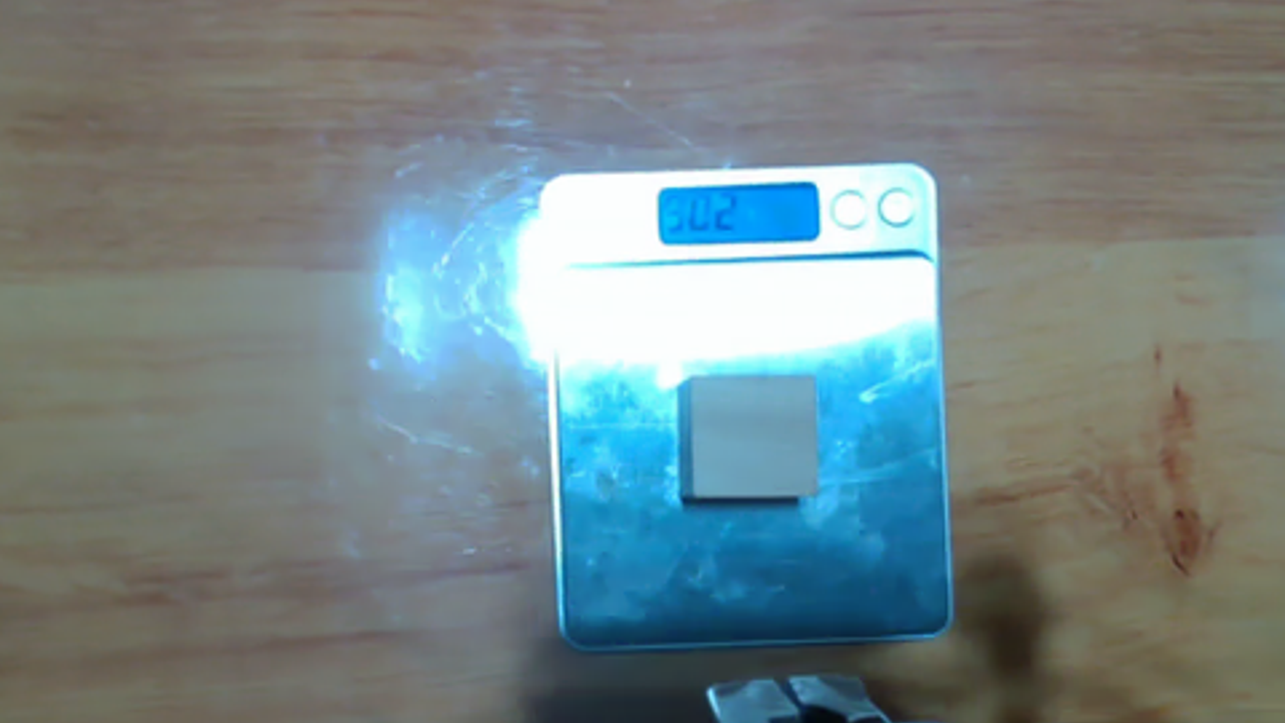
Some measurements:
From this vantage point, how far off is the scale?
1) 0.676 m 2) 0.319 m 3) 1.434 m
2
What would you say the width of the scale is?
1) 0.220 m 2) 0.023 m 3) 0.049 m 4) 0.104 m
4
